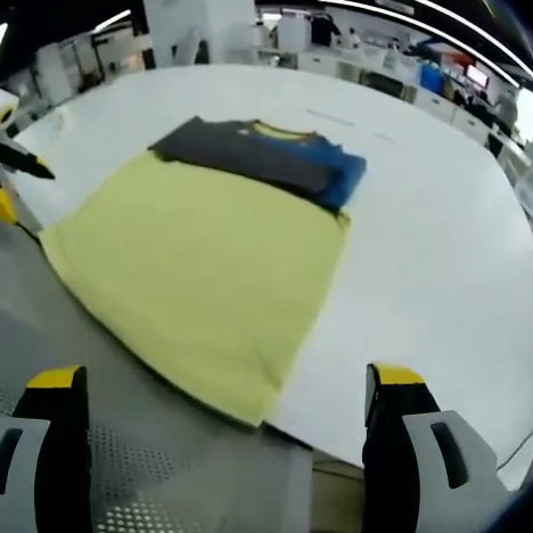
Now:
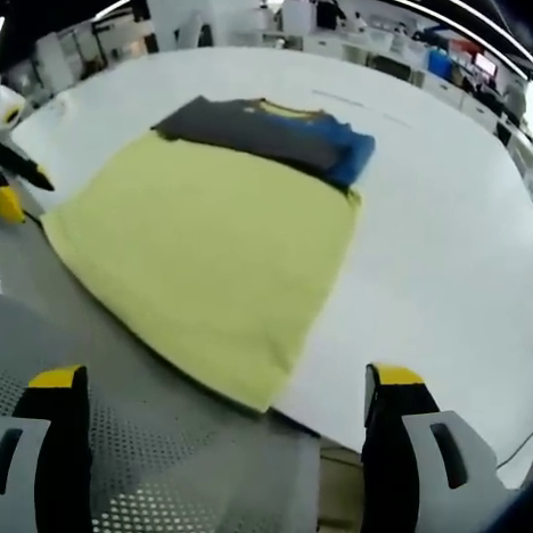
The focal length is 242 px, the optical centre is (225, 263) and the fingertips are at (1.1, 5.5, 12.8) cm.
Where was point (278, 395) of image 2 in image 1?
[270, 410]
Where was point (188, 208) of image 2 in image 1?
[184, 231]
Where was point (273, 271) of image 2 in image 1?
[265, 292]
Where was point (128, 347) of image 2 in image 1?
[125, 364]
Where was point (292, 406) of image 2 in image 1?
[284, 420]
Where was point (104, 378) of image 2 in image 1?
[101, 392]
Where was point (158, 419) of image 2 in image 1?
[154, 433]
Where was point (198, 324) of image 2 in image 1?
[193, 342]
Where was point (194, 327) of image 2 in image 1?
[189, 345]
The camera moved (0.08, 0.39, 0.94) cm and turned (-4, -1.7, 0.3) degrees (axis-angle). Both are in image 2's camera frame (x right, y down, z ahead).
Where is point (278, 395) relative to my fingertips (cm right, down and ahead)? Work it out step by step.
Same point in image 1: (270, 410)
Lens distortion: too large to triangulate
Depth ≈ 15.3 cm
Right of the camera ≈ 3.9 cm
Down from the camera ≈ 9.6 cm
Offset = (right, down, depth) - fingertips = (3.9, 9.6, 15.3) - (1.1, 5.5, 12.8) = (2.8, 4.1, 2.5) cm
Would the fingertips close on that exact spot? no
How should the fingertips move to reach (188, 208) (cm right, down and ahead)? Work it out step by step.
Same point in image 1: (184, 231)
Lens distortion: small
Without the rotation = (184, 231) rotated by (4, 1.7, -0.3) degrees = (191, 214)
Parallax in y = 214 - 208 = 6 px, too small to triangulate
Depth ≈ 25.6 cm
Right of the camera = (x - centre x) * depth / focal length = (188 - 225) * 25.6 / 242 = -3.9 cm
Down from the camera = (y - centre y) * depth / focal length = (208 - 263) * 25.6 / 242 = -5.8 cm
Offset = (right, down, depth) - fingertips = (-3.9, -5.8, 25.6) - (1.1, 5.5, 12.8) = (-5.0, -11.3, 12.8) cm
Would the fingertips close on that exact spot? no
